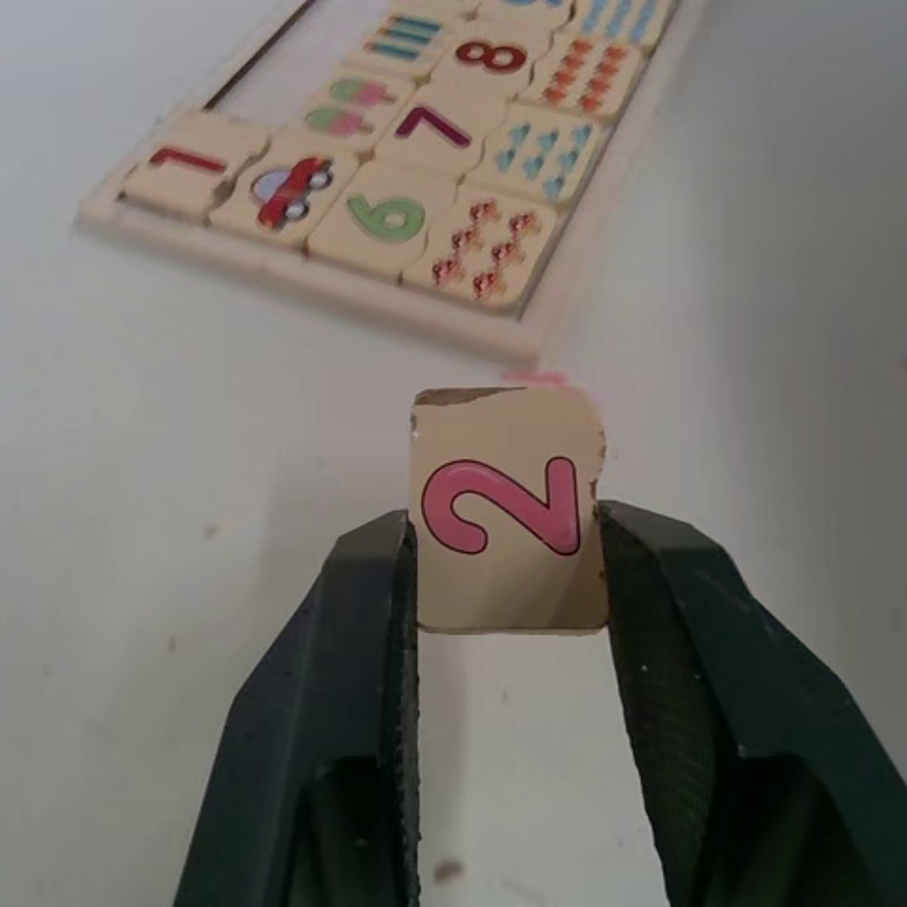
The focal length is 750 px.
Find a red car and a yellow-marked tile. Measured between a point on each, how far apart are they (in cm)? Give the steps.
Red car: pixel (282, 189), depth ≈ 18.8 cm
Yellow-marked tile: pixel (484, 254), depth ≈ 17.6 cm
Offset in the image plane ≈ 5.4 cm
Depth offset = 18.8 - 17.6 = 1.2 cm
Distance = sqrt(offset in the image plane^2 + depth offset^2) = sqrt(5.4^2 + 1.2^2) = 5.5 cm
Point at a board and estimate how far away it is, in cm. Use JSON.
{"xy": [405, 161], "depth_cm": 19.2}
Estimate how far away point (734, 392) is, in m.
0.159
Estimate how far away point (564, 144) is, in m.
0.196
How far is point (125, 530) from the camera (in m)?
0.144
